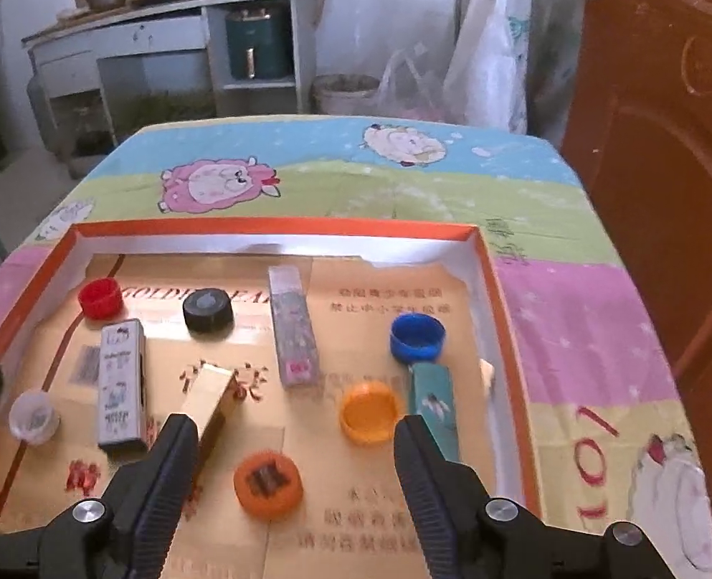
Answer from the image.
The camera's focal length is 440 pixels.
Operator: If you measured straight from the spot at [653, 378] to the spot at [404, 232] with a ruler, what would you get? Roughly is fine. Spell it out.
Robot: twenty centimetres
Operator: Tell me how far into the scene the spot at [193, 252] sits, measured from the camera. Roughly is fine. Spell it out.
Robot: thirty centimetres
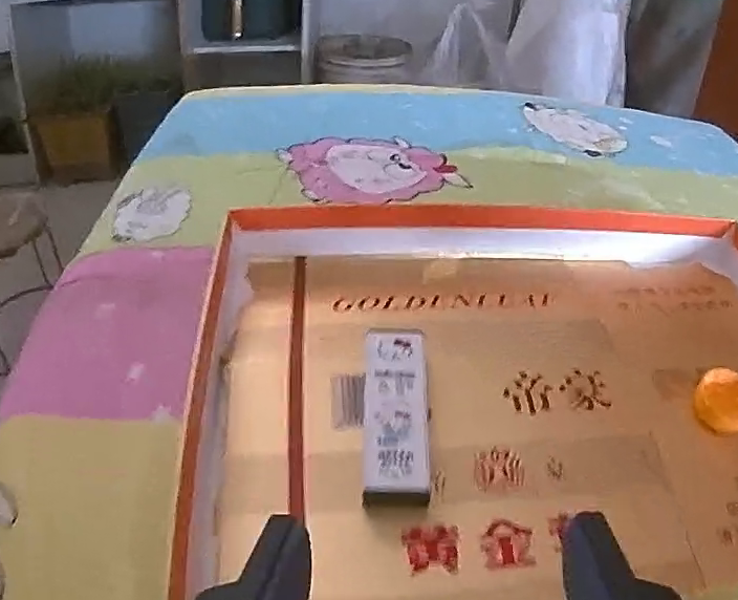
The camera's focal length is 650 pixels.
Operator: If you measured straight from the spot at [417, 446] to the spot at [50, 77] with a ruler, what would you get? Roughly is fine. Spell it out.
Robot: one hundred ninety-one centimetres
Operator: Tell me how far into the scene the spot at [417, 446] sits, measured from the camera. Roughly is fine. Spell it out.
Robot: twenty-three centimetres
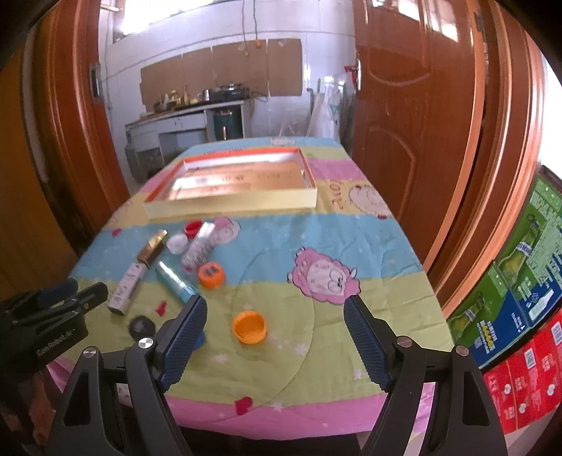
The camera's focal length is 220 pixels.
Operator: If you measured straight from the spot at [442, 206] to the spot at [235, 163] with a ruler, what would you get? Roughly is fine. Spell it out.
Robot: fifty-six centimetres
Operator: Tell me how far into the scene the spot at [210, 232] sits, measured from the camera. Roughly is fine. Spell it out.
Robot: twenty-eight centimetres
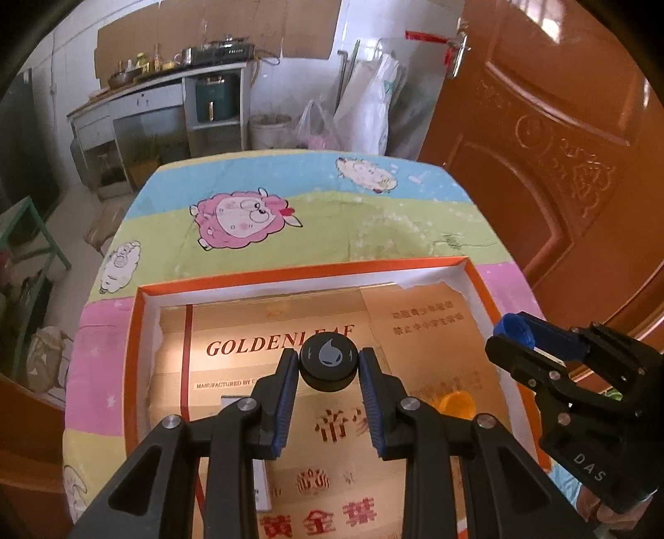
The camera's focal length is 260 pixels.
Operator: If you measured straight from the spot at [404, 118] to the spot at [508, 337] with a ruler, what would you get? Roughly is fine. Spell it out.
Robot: one hundred forty-five centimetres
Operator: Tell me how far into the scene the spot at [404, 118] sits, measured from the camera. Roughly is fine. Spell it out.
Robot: one hundred thirteen centimetres
